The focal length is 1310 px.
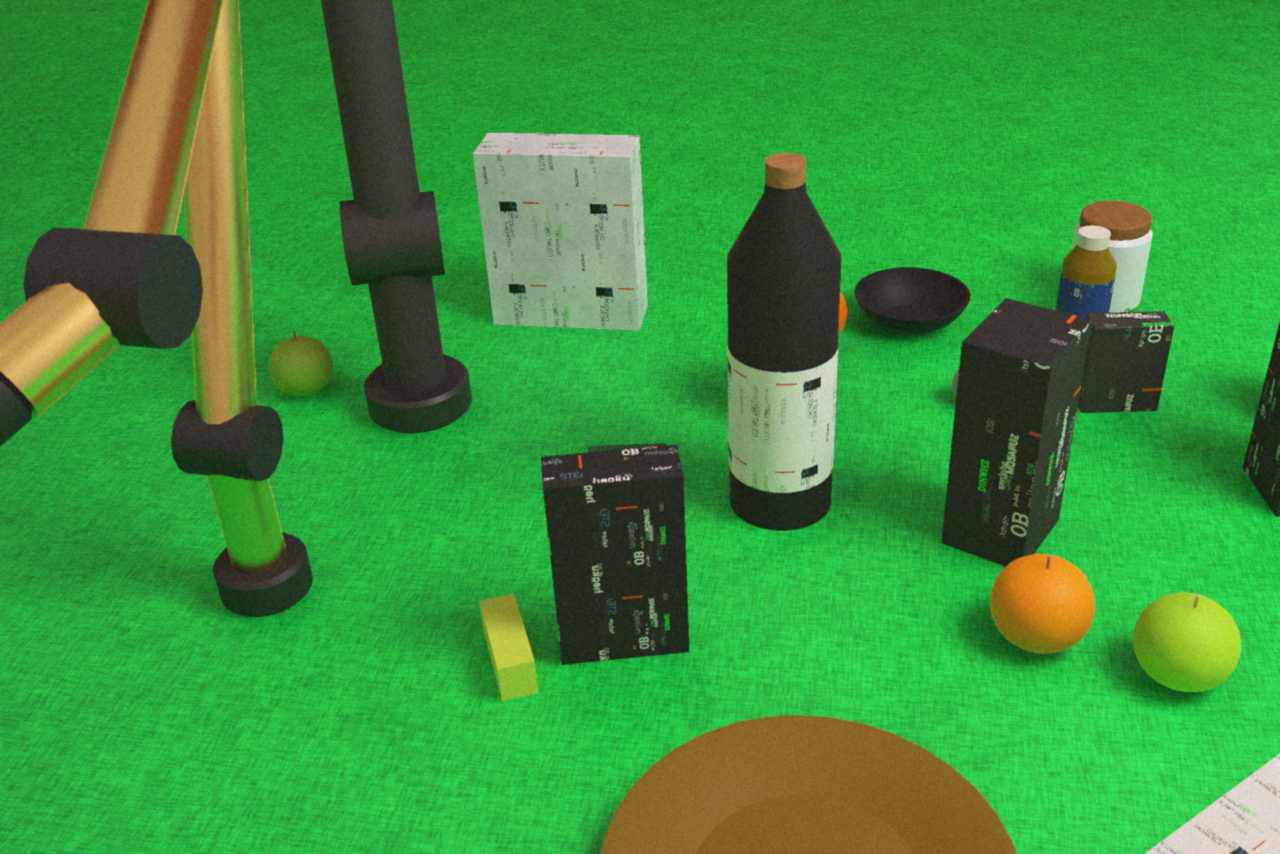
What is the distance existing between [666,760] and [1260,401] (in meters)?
0.607

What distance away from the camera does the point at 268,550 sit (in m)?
1.026

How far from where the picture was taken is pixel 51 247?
24.73 inches

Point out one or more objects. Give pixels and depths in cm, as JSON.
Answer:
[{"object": "bottle", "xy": [1087, 274], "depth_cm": 129.6}, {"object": "block", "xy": [508, 647], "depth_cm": 95.3}]

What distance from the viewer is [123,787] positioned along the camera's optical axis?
90.0 cm

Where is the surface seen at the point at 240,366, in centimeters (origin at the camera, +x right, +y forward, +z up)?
(-29.2, 95.9, 4.4)

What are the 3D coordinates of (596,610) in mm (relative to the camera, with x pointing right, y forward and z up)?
(-32, 953, -133)

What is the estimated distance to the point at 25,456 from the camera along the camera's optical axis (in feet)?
4.103

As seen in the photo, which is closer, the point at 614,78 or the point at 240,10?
the point at 614,78

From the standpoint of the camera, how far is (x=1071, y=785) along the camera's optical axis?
0.864m

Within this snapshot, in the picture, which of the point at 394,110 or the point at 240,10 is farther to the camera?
the point at 240,10

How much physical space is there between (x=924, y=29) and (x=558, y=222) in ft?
3.745

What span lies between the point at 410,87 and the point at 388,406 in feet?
3.319

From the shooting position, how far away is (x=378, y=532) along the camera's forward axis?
3.694ft

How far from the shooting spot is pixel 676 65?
83.60 inches

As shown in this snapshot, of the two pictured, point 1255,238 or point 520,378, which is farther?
point 1255,238

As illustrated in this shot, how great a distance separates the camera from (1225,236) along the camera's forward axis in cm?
152.1

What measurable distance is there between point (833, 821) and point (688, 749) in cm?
10.5
